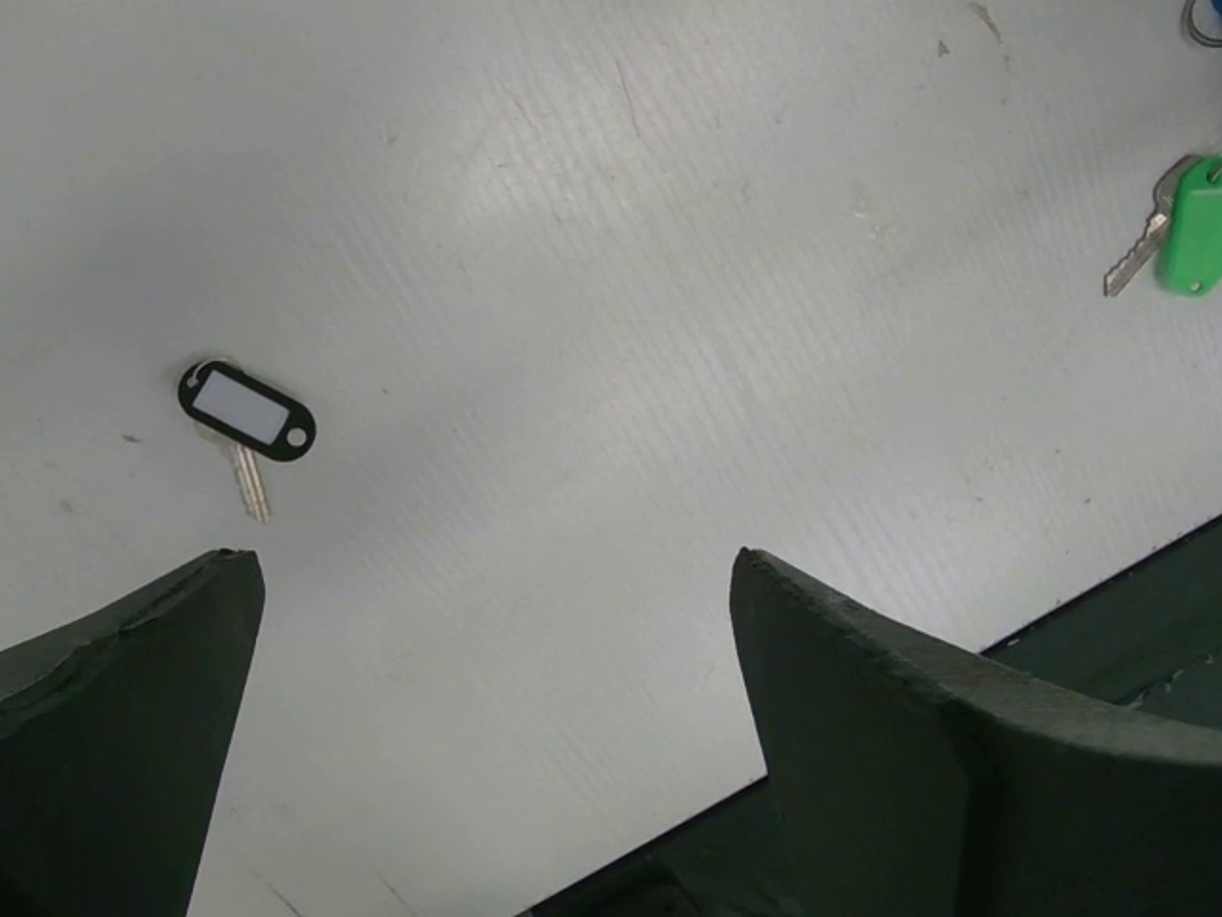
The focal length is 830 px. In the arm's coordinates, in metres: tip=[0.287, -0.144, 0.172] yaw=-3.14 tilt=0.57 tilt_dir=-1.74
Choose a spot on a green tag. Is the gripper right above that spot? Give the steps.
Green tag: pixel (1194, 258)
Where the gripper would land: (448, 385)
Gap right in the picture ≈ 0.268 m
Gap up in the picture ≈ 0.045 m
Picture right, in the arm's axes = (cos(yaw), sin(yaw)) = (cos(-3.14), sin(-3.14)) = (-1.000, -0.002)
Picture up, in the arm's axes = (-sin(yaw), cos(yaw)) = (0.002, -1.000)
Move = gap right * picture right + gap up * picture up = 0.268 * (-1.000, -0.002) + 0.045 * (0.002, -1.000) = (-0.268, -0.046) m
New position = tip + move = (0.287, -0.144) + (-0.268, -0.046) = (0.019, -0.190) m
Length of the move = sqrt((-0.268)^2 + (-0.046)^2) = 0.272 m
Lined up (within 0.02 m)? 0.272 >= 0.02, so no
